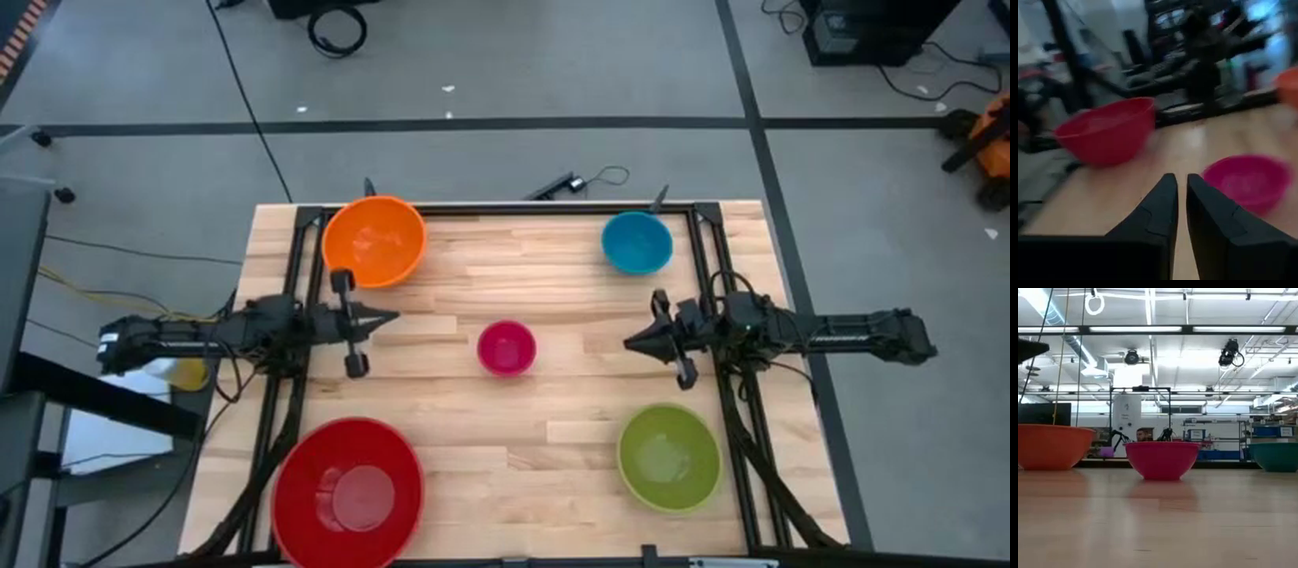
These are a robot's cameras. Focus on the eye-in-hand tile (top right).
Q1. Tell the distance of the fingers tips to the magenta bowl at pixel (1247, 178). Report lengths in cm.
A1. Looks like 28.8 centimetres.

